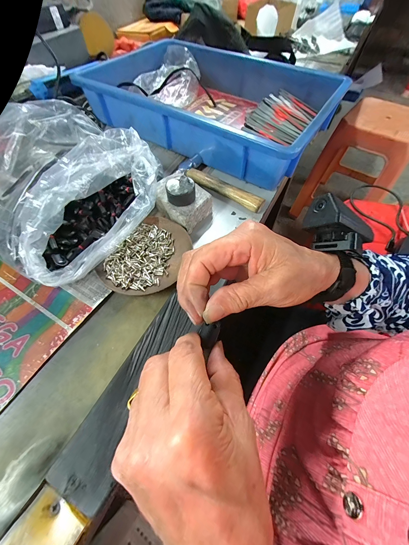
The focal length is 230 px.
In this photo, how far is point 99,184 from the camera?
30.8 centimetres

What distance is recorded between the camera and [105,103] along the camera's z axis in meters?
0.408

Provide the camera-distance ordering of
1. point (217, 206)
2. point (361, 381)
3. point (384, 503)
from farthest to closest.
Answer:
1. point (217, 206)
2. point (361, 381)
3. point (384, 503)

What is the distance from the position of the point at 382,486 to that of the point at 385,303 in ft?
0.506

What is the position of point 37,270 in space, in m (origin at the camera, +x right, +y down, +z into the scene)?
(-0.170, -0.002, 0.229)

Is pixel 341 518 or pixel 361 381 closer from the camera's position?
pixel 341 518

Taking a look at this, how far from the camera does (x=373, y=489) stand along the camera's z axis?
0.140 meters

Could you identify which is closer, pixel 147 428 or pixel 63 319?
pixel 147 428

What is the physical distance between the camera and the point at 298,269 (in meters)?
0.160

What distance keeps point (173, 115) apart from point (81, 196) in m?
0.183

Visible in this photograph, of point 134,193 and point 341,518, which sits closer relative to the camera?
point 341,518

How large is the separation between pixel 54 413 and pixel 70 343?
60mm

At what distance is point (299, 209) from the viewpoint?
119.3cm

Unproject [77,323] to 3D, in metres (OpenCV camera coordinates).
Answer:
(-0.133, 0.054, 0.237)

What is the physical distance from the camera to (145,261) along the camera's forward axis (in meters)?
0.276

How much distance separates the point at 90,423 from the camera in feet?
0.605

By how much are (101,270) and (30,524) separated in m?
0.208

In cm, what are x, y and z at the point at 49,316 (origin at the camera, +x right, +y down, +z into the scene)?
(-16.8, 4.7, 24.4)

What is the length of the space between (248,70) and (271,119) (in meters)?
0.162

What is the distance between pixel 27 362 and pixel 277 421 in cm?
25.8

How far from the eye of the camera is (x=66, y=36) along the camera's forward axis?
1.635 ft

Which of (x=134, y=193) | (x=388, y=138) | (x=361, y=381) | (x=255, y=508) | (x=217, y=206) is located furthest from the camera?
(x=388, y=138)

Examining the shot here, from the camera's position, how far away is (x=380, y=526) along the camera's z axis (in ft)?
0.419
